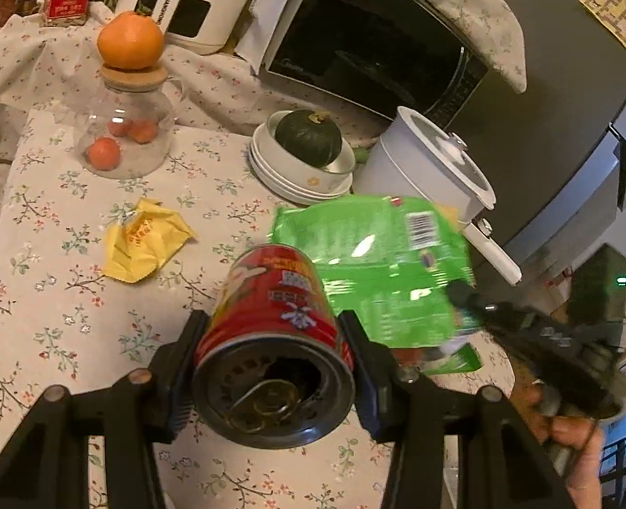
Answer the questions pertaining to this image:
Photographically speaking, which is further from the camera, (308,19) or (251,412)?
(308,19)

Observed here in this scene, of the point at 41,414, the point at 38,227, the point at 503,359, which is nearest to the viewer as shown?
the point at 41,414

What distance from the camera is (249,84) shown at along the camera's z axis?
0.457m

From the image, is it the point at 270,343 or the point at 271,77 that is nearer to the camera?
the point at 270,343

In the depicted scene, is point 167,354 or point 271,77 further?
point 271,77

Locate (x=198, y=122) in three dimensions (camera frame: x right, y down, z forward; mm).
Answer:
(-201, -237, 477)

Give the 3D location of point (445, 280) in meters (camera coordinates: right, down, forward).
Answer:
(0.103, 0.020, 0.219)

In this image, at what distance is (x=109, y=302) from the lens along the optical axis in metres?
0.227

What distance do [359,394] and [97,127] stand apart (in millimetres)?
365

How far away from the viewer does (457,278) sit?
218 millimetres

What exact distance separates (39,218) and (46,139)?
14.6 centimetres

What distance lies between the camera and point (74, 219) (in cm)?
24.5

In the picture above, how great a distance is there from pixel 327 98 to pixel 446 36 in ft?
0.917

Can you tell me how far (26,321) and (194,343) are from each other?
0.220m

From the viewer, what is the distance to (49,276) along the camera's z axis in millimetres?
201

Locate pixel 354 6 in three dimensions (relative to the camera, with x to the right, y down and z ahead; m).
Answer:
(0.081, -0.381, 0.351)

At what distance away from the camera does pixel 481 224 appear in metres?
0.529

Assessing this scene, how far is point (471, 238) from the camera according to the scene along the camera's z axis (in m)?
0.539

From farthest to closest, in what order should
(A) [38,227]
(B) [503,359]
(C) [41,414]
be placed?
(B) [503,359], (A) [38,227], (C) [41,414]

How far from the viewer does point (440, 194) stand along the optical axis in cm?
42.1

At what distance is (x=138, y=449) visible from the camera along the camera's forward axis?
4.6cm

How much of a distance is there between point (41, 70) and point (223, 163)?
382 mm

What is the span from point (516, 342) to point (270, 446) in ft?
0.759
